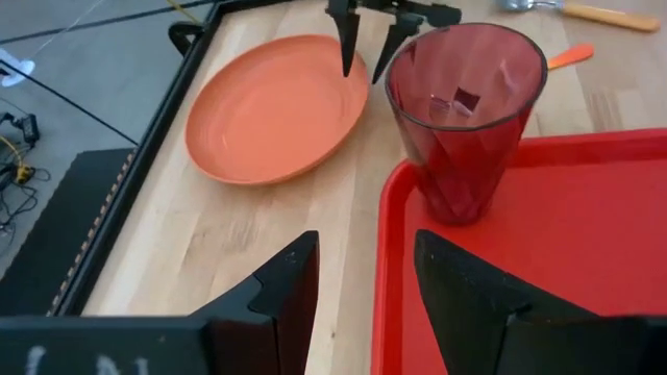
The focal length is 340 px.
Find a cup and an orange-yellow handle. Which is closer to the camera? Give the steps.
Cup: at (466, 78), depth: about 23.7 cm
Orange-yellow handle: at (644, 24), depth: about 37.1 cm
Comparison: 23.7 < 37.1
Answer: cup
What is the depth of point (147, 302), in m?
0.37
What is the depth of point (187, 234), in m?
0.40
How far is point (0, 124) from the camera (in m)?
2.53
